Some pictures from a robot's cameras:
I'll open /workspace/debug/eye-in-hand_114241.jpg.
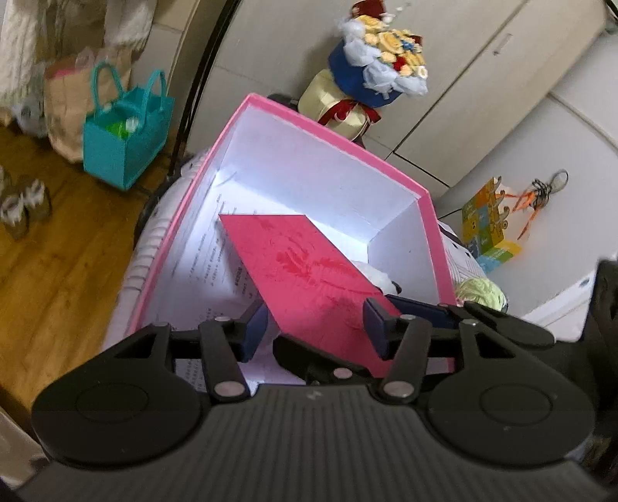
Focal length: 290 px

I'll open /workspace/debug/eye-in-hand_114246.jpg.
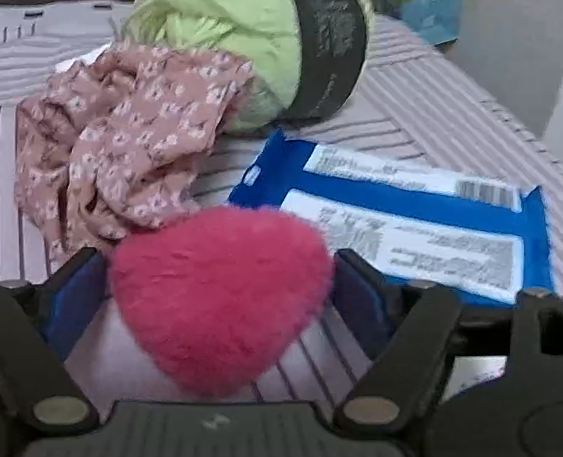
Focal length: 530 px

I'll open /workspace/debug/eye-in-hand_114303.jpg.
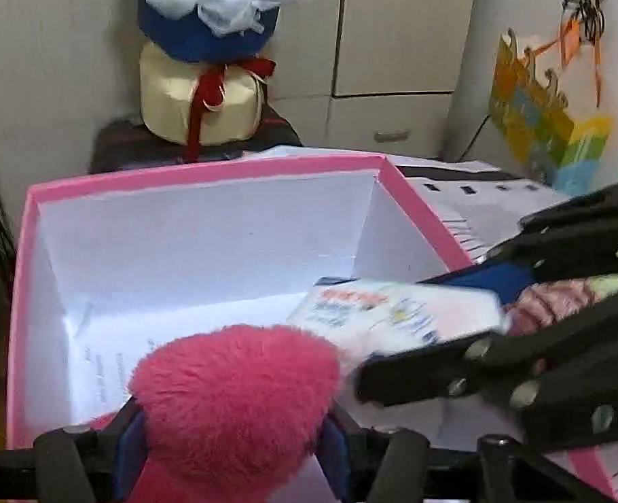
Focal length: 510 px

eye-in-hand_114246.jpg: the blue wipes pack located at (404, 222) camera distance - 19 cm
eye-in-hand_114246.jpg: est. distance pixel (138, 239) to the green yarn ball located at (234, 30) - 10 cm
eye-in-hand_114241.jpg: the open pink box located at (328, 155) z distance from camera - 27 cm
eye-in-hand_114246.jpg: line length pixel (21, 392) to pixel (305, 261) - 10 cm
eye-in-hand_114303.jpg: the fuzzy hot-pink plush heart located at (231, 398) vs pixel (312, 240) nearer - the fuzzy hot-pink plush heart located at (231, 398)
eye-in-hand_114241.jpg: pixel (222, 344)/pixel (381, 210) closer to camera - pixel (222, 344)
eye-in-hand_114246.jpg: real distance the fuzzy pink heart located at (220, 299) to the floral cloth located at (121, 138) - 6 cm
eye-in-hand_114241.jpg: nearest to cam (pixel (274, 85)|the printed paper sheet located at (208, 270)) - the printed paper sheet located at (208, 270)
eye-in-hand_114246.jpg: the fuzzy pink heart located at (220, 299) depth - 15 cm
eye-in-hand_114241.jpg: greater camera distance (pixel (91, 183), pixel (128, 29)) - pixel (91, 183)
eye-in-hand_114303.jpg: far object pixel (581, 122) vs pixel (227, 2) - pixel (581, 122)
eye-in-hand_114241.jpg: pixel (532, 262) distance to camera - 70 cm
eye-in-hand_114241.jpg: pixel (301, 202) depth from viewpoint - 32 cm
